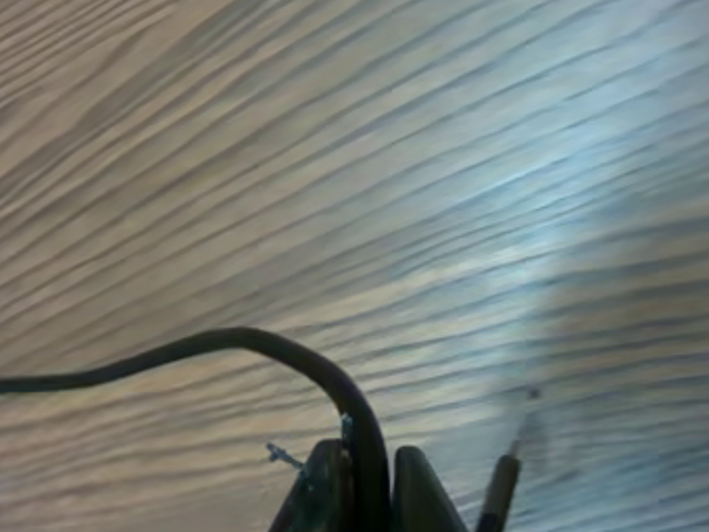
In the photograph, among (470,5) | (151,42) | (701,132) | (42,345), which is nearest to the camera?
(701,132)

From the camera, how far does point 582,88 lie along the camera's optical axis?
19.7cm

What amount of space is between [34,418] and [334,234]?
158 millimetres

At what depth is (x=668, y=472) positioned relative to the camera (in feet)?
0.656

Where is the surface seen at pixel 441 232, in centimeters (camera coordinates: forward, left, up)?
(21.8, -2.8, 1.1)

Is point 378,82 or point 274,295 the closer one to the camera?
point 378,82

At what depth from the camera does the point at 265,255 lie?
243 mm

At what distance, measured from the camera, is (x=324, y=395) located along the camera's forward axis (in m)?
0.240

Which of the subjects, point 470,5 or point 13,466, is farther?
point 13,466

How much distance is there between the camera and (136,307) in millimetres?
266

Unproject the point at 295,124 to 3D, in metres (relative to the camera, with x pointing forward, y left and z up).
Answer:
(0.233, 0.020, 0.049)

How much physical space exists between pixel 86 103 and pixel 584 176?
18.9 centimetres

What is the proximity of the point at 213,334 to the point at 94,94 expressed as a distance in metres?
0.104

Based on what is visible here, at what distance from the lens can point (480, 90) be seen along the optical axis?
20.8cm

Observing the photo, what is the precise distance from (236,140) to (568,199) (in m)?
0.117

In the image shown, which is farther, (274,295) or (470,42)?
(274,295)

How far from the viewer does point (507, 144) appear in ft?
0.679

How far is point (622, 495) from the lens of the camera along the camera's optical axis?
0.206 metres

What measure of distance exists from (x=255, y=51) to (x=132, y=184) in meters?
0.071

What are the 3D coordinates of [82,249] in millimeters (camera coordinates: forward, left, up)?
(272, 107, 7)

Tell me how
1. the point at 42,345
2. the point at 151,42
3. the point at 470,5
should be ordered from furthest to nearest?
the point at 42,345 → the point at 151,42 → the point at 470,5

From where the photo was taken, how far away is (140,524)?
0.904ft

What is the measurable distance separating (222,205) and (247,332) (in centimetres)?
4.7
